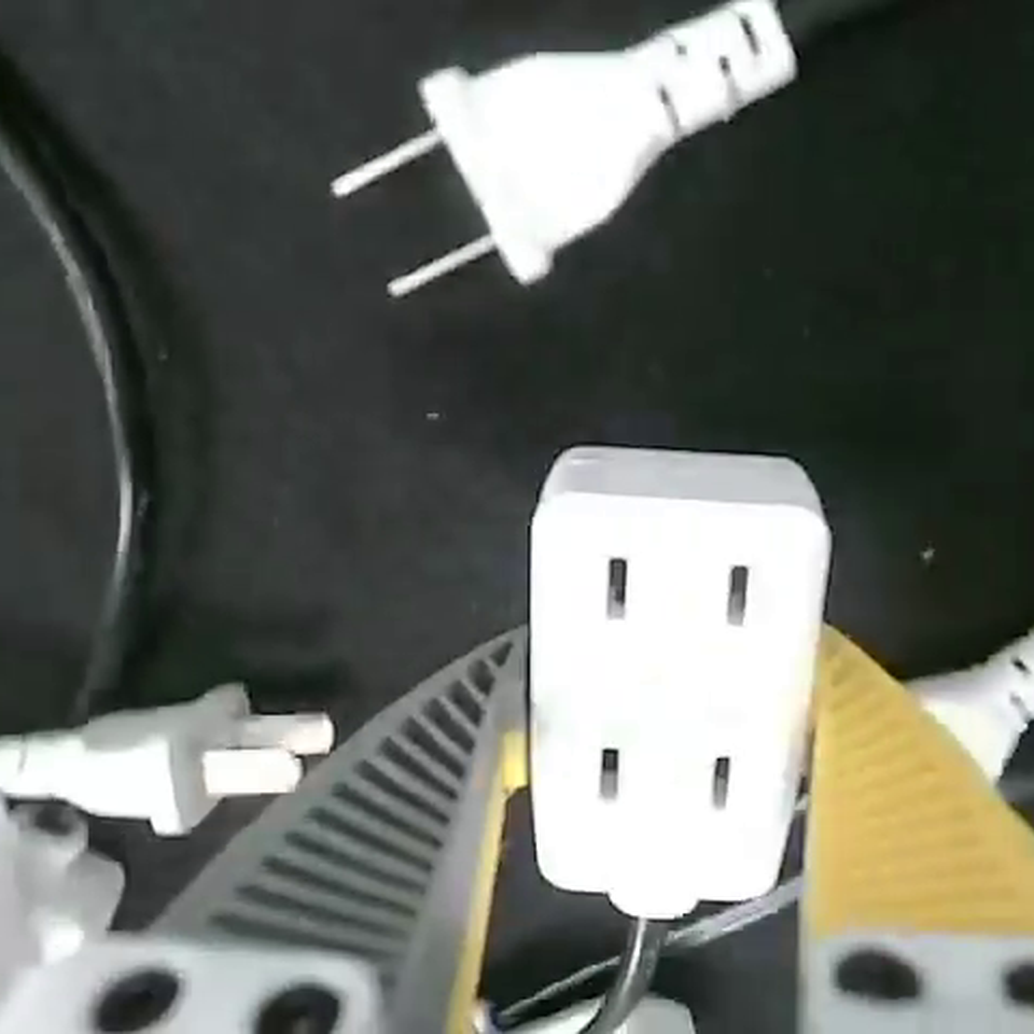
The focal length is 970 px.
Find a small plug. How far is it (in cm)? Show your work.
Location: (143, 755)
Edge pixels: (136, 712), (164, 834)
Span in the image = √((164 − 136)² + (834 − 712)²) = 125 px
Real span ≈ 1.8 cm
Depth = focal length × real span / span in the image = 970 × 1.8 / 125 = 14.0 cm
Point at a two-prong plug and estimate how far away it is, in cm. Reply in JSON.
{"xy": [574, 151], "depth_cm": 11.5}
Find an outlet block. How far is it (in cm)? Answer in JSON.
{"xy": [681, 690], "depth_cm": 11.0}
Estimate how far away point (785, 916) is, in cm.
16.9
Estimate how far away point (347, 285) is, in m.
0.13
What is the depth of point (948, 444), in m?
0.14
